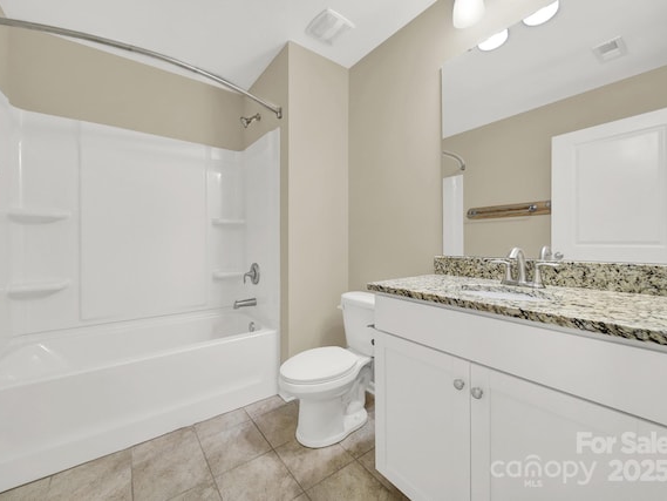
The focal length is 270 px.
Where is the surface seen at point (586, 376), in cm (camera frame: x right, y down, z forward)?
(57, 28, 65)

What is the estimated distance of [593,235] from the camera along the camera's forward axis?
1057 mm

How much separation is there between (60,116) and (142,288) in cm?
127

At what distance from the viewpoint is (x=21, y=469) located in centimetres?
116

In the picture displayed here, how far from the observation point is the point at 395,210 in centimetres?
179

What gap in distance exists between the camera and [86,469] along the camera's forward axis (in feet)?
4.08

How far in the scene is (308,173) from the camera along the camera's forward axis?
190cm

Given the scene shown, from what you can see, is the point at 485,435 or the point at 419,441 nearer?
the point at 485,435

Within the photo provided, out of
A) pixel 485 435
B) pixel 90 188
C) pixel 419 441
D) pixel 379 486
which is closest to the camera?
pixel 485 435

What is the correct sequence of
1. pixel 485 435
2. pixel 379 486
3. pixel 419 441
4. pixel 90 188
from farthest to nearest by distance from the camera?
pixel 90 188, pixel 379 486, pixel 419 441, pixel 485 435

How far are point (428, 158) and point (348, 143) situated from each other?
738 millimetres

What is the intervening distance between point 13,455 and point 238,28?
2505 mm

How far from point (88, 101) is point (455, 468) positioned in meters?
2.91

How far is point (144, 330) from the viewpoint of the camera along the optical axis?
1.99 m

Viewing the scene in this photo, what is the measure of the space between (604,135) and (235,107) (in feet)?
8.32

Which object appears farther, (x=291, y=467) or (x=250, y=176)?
(x=250, y=176)

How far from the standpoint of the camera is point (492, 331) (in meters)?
0.80

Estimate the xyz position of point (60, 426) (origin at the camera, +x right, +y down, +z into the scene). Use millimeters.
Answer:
(-1295, 831, 1243)

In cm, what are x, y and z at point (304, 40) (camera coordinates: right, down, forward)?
(-20, -140, 182)

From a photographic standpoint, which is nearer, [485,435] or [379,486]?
[485,435]

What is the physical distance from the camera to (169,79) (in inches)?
85.1

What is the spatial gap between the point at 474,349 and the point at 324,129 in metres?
1.71

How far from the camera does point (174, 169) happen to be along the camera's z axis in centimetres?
216
